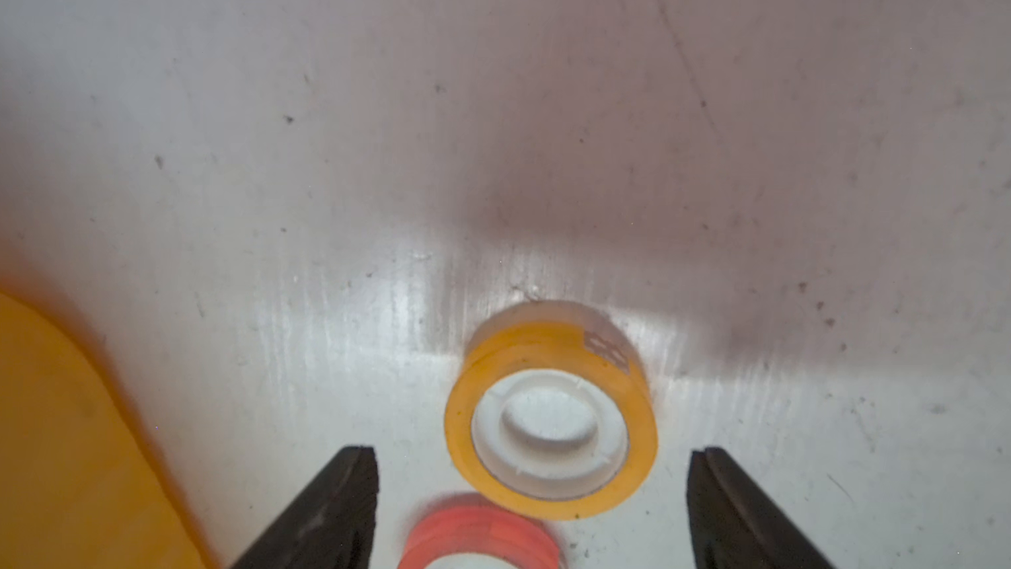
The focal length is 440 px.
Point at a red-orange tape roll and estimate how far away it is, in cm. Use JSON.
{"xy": [480, 564], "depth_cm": 14.1}
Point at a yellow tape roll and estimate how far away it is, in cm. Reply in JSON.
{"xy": [556, 355], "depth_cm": 10.5}
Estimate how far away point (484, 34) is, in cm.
9.0
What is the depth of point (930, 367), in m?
0.11
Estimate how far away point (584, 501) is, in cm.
11.9
